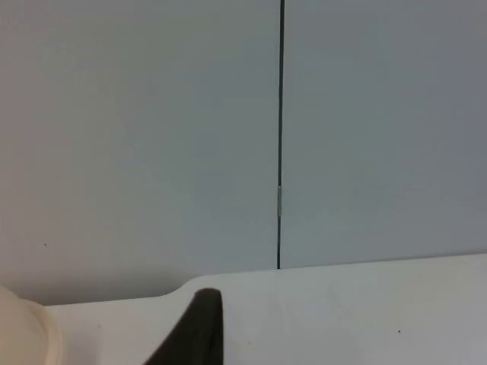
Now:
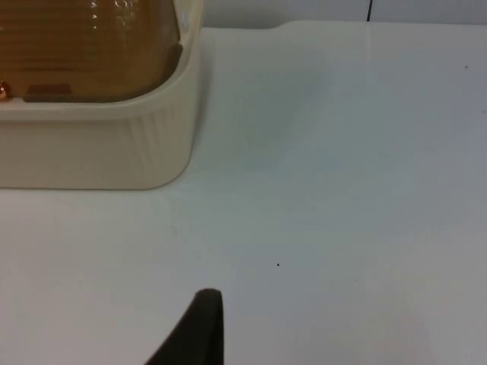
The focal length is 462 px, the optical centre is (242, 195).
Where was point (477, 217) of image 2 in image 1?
out of view
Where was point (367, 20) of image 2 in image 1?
[278, 268]
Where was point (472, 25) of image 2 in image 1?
[391, 262]
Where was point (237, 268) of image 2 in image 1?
out of view
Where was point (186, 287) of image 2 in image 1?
out of view
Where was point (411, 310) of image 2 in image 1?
out of view
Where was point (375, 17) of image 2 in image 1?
[287, 262]
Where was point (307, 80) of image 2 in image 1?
out of view
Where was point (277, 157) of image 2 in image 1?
out of view
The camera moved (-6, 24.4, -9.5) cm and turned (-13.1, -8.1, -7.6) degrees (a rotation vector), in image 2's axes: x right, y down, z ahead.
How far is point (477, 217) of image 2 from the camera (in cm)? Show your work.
Same point in image 1: out of view, so can't triangulate
Depth by eye ≈ 48.0 cm
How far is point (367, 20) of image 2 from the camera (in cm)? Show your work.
Same point in image 1: (278, 268)
Lens distortion: small
Corrected for the turn = (278, 268) rotated by (13.1, 8.1, 7.6) degrees = (341, 171)
Shift in y = 171 - 20 = 151 px
Pixels from centre = 171 - 195 = -24 px
Depth = (focal length × move down - pixels from centre × move ahead) / shift = (462 × 24.4 - (-24) × (-9.5)) / 151 = (11272.8 - 228) / 151 = 11044.8 / 151 = 73.1 cm
